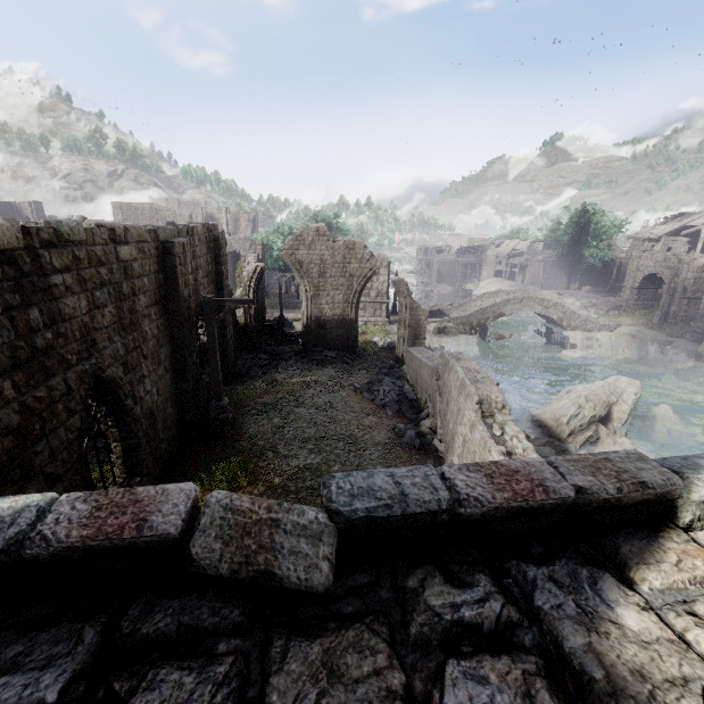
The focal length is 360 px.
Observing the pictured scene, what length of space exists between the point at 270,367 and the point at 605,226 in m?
56.7

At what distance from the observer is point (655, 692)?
1.16 meters

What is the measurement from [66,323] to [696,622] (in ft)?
26.8

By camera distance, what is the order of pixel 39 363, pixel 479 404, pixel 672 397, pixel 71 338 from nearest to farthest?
pixel 39 363 → pixel 71 338 → pixel 479 404 → pixel 672 397

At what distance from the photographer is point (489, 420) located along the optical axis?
8.31 metres

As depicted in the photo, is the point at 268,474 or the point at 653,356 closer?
the point at 268,474

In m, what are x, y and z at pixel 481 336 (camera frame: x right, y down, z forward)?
(12.89, -1.60, 36.35)

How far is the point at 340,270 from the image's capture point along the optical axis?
68.8 feet

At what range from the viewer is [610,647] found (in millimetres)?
1277

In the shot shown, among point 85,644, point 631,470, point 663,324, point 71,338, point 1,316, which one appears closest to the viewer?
point 85,644

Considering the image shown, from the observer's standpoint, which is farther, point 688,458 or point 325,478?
point 688,458

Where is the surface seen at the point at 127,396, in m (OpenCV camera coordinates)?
(-5.11, 1.01, 8.25)

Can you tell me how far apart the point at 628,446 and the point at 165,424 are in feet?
56.8

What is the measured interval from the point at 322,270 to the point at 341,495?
65.9 feet

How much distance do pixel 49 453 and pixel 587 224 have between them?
220ft

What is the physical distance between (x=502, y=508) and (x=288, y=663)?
1006mm

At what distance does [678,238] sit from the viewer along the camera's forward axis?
147 ft

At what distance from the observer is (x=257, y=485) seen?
981cm

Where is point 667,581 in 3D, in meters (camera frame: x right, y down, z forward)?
(1.30, 0.95, 1.52)

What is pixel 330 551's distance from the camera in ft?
4.62

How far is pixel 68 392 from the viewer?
6.31 metres

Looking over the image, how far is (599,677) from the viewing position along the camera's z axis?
1192 millimetres

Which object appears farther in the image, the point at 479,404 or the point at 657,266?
the point at 657,266
